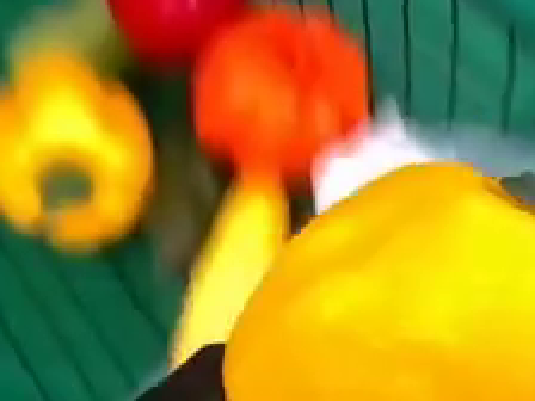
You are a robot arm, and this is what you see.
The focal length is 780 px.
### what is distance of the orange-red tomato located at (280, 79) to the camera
34.4 centimetres

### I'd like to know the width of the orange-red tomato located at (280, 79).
7.8 centimetres

